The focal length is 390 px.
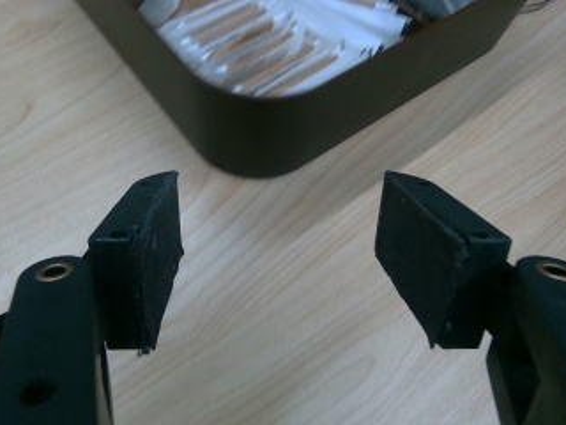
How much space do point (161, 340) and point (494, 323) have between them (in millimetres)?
136

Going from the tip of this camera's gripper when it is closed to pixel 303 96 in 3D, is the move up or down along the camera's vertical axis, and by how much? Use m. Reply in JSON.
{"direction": "up", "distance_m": 0.045}

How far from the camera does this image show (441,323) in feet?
0.28

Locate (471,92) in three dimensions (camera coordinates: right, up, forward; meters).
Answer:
(0.123, 0.078, 0.261)

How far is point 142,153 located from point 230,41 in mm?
78

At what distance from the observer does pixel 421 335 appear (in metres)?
0.18

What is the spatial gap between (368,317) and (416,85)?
0.14 metres

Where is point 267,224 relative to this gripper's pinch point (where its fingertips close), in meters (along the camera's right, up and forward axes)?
(-0.004, -0.011, 0.093)

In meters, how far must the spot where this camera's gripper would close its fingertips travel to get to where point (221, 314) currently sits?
0.09

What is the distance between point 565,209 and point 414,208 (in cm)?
18.3

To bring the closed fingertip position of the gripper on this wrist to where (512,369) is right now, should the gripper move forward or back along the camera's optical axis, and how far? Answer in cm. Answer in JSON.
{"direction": "back", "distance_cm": 3.5}

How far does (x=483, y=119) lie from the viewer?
25.1 centimetres

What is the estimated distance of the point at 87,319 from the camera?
0.06 m

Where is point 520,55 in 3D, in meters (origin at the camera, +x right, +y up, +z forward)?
(0.167, 0.111, 0.283)

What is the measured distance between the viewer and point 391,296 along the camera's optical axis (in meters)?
0.19

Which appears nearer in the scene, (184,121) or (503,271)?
(503,271)

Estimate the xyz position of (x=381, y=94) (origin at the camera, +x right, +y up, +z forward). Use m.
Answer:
(0.053, 0.065, 0.215)

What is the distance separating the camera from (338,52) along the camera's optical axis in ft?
0.62

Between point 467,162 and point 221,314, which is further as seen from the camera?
point 467,162

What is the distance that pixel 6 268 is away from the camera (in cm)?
17.5

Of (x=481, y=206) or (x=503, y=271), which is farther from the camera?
(x=481, y=206)

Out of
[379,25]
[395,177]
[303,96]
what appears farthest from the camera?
[379,25]

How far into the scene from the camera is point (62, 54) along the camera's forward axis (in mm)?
241

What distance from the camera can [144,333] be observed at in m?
0.08

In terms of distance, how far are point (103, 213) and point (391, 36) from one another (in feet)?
0.57

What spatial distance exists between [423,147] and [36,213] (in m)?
0.22

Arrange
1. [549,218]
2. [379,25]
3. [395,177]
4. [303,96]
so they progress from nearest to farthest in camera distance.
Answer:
[395,177] → [303,96] → [379,25] → [549,218]
